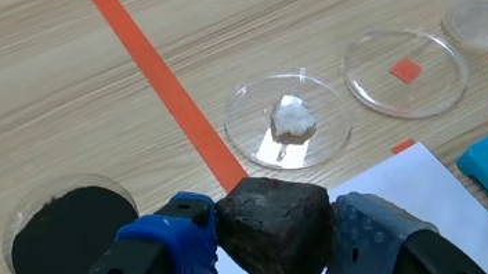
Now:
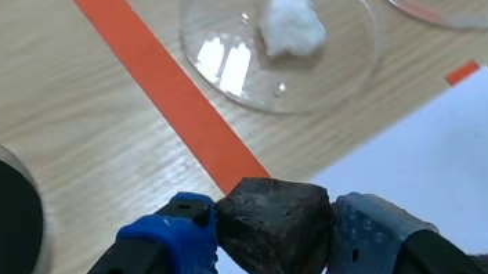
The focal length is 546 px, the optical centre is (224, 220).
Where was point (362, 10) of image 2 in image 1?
[342, 106]
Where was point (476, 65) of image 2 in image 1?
[413, 141]
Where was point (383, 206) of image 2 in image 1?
on the gripper
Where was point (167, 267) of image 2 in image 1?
on the gripper
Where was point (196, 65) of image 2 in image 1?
[233, 141]
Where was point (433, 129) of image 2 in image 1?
[378, 181]
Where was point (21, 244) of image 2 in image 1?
hidden
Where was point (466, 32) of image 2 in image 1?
[410, 120]
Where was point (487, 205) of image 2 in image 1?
hidden
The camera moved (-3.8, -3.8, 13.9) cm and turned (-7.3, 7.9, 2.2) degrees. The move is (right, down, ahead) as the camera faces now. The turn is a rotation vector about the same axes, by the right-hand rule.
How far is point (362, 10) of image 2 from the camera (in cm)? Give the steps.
Same point in image 1: (342, 106)
Lens distortion: small
Without the rotation = (342, 106) rotated by (7.3, -7.9, -2.2) degrees = (262, 31)
Disparity in x = 262 - 362 = -100 px
Pixels from centre = 262 - 224 = 38 px
Depth = (focal length · move right - pixels from centre · move ahead) / disparity = (546 · (-3.8) - 38 · 13.9) / (-100) = (-2074.8 - 528.2) / (-100) = -2603 / (-100) = 26.0 cm
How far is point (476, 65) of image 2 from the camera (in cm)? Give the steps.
Same point in image 1: (413, 141)
Lens distortion: small
Without the rotation = (413, 141) rotated by (7.3, -7.9, -2.2) degrees = (331, 67)
Disparity in x = 331 - 476 = -145 px
Pixels from centre = 331 - 224 = 107 px
Depth = (focal length · move right - pixels from centre · move ahead) / disparity = (546 · (-3.8) - 107 · 13.9) / (-145) = (-2074.8 - 1487.3) / (-145) = -3562.1 / (-145) = 24.6 cm
